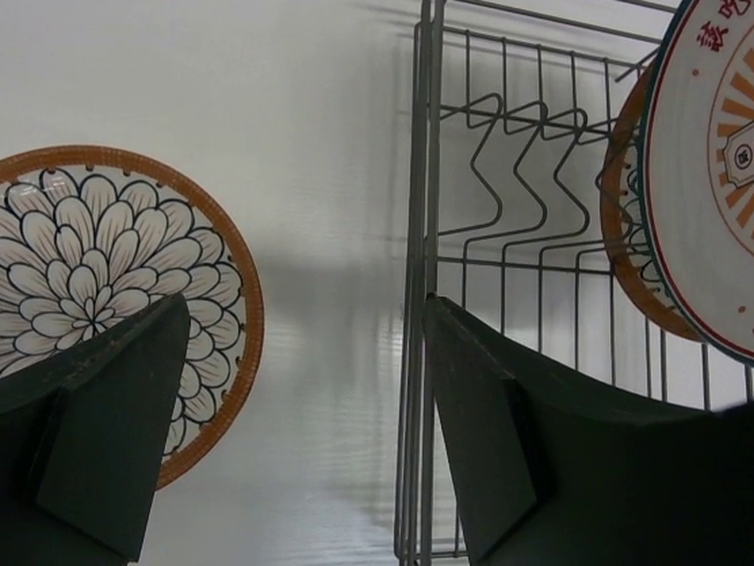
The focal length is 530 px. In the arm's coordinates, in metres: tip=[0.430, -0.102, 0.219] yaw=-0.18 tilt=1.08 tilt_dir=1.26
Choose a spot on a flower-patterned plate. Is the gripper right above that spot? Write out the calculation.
Flower-patterned plate: pixel (58, 240)
Spot straight below the gripper: (243, 329)
Offset right in the picture: about -0.112 m
Offset up in the picture: about 0.054 m
Picture right, in the arm's axes = (cos(yaw), sin(yaw)) = (cos(-0.18), sin(-0.18)) = (0.984, -0.179)
Picture up, in the arm's axes = (-sin(yaw), cos(yaw)) = (0.179, 0.984)
Move = offset right * picture right + offset up * picture up = -0.112 * (0.984, -0.179) + 0.054 * (0.179, 0.984) = (-0.101, 0.073) m
Target = tip + move = (0.430, -0.102) + (-0.101, 0.073) = (0.329, -0.029) m
Length of the move = sqrt((-0.101)^2 + 0.073^2) = 0.125 m
Lined up (within 0.02 m)? 0.125 >= 0.02, so no
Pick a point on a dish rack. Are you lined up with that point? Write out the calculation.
Dish rack: pixel (513, 111)
Spot straight below the gripper: (243, 329)
Offset right in the picture: about 0.203 m
Offset up in the picture: about 0.166 m
Picture right, in the arm's axes = (cos(yaw), sin(yaw)) = (cos(-0.18), sin(-0.18)) = (0.984, -0.179)
Picture up, in the arm's axes = (-sin(yaw), cos(yaw)) = (0.179, 0.984)
Move = offset right * picture right + offset up * picture up = 0.203 * (0.984, -0.179) + 0.166 * (0.179, 0.984) = (0.229, 0.127) m
Target = tip + move = (0.430, -0.102) + (0.229, 0.127) = (0.659, 0.025) m
Length of the move = sqrt(0.229^2 + 0.127^2) = 0.262 m
Lined up (within 0.02 m)? 0.262 >= 0.02, so no
